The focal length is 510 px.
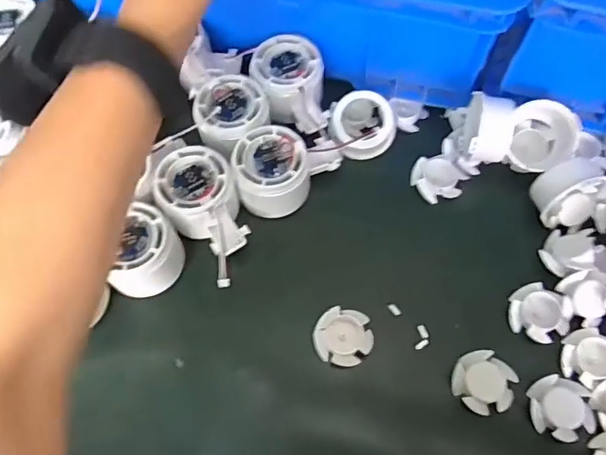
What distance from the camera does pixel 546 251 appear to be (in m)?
0.39

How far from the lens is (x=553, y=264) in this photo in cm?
38.0

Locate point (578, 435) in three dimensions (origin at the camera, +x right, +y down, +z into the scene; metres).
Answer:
(0.183, 0.138, 0.341)

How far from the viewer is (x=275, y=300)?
15.67 inches

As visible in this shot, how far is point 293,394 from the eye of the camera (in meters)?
0.38

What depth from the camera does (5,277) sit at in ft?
0.66

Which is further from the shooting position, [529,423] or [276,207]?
[276,207]

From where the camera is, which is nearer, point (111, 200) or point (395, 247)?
point (111, 200)

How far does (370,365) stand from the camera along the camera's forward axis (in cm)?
37.9

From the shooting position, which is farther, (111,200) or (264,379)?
(264,379)

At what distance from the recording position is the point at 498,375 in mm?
355

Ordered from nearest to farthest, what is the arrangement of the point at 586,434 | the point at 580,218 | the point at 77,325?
the point at 77,325 < the point at 586,434 < the point at 580,218

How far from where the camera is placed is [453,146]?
0.43m

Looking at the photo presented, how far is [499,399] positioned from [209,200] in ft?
0.80

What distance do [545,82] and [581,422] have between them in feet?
0.82

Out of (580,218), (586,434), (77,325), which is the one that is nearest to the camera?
(77,325)

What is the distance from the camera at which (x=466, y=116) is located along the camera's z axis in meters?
0.42

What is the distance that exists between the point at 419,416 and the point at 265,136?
23.3 centimetres

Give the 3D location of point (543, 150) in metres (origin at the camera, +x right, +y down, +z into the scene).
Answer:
(0.195, -0.062, 0.416)

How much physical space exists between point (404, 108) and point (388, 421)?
257 millimetres

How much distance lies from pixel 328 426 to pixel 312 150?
21.1cm

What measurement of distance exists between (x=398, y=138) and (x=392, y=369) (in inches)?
7.64

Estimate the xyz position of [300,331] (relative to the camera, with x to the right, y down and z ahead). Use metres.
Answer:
(-0.002, 0.080, 0.393)
